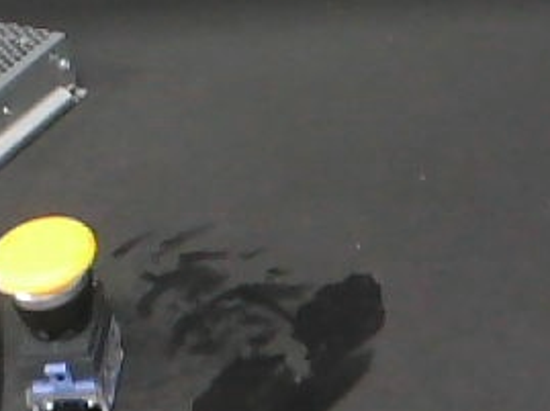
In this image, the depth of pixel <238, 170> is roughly 540mm.
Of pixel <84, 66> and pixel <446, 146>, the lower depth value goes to pixel <446, 146>.
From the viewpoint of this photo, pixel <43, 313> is 391mm away.
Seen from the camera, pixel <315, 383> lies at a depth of 422mm.
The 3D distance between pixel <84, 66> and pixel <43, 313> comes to 282mm.
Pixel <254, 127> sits 568mm from the camera.
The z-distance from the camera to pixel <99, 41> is 663mm.
